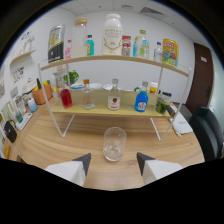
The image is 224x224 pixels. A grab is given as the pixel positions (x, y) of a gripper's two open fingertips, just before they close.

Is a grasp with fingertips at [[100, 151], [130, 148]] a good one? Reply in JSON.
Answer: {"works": false, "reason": "slips"}

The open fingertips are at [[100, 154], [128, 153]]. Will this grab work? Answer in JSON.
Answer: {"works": false, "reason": "slips"}

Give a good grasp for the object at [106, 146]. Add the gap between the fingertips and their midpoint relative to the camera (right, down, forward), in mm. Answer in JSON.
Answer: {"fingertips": [[101, 140], [129, 142]], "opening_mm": 84, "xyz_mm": [9, 86, 250]}

